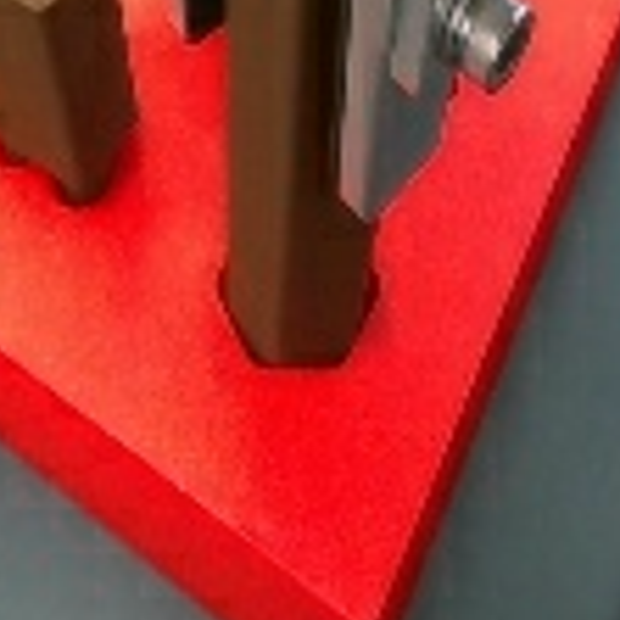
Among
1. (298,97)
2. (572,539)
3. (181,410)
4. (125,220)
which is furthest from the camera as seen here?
(572,539)

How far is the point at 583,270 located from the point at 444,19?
15.4cm

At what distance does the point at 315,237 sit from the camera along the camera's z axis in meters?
0.169

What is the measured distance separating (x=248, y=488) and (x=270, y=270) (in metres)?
0.032

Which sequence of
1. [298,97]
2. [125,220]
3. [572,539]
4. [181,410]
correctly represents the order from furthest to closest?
1. [572,539]
2. [125,220]
3. [181,410]
4. [298,97]

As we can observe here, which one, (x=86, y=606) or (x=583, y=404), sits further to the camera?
(x=583, y=404)

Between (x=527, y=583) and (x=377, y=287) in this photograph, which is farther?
(x=527, y=583)

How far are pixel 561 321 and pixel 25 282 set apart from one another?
0.145 metres

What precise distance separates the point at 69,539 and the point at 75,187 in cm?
7.1

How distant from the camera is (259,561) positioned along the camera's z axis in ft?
0.560

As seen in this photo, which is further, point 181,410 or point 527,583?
point 527,583

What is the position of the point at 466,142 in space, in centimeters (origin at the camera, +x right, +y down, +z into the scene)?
(3.7, -3.0, 20.9)

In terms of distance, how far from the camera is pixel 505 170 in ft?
0.677

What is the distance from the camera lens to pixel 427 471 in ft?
0.573

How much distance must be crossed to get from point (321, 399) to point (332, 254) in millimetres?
23

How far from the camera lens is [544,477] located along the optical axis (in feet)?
0.749

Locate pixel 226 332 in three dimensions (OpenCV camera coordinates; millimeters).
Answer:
(-18, 3, 187)

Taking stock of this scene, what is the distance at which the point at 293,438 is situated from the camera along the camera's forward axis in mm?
177

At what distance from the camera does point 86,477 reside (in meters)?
0.206

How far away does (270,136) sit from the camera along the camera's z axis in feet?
0.509

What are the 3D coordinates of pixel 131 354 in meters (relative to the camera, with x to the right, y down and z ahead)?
(-0.038, 0.007, 0.185)

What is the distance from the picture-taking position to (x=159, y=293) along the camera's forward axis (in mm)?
191

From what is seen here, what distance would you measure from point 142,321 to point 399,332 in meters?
0.055
